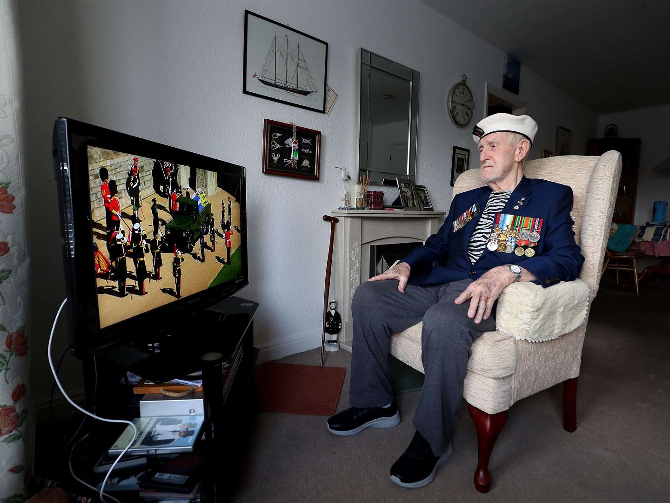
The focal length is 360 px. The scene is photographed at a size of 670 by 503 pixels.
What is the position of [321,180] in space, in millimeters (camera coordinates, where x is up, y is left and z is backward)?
(422, 80, -2103)

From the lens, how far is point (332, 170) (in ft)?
7.05

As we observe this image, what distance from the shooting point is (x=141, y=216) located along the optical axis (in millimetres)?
886

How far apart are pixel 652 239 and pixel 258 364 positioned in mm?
4481

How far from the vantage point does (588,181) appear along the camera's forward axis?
135 centimetres

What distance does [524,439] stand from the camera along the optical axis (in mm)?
1308

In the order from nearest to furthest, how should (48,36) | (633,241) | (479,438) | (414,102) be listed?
(479,438) < (48,36) < (414,102) < (633,241)

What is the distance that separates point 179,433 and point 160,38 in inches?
59.4

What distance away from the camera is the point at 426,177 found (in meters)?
2.75

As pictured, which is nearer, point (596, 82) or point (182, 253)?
point (182, 253)

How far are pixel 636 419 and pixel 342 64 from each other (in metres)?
2.27

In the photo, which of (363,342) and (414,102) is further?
(414,102)

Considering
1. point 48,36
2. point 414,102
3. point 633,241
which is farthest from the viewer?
point 633,241

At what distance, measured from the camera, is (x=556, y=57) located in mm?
3403

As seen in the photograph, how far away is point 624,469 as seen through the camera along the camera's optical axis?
3.76 ft

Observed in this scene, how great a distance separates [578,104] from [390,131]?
3895mm

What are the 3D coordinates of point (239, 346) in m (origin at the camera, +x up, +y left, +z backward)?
(-0.33, 0.33, -1.24)

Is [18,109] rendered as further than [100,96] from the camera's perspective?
No

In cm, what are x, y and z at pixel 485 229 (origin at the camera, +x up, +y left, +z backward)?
(9, -61, -142)

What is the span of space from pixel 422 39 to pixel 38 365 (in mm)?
2895

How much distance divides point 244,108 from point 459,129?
6.32 feet

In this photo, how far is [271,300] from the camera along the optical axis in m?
1.98

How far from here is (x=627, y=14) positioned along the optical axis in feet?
8.79
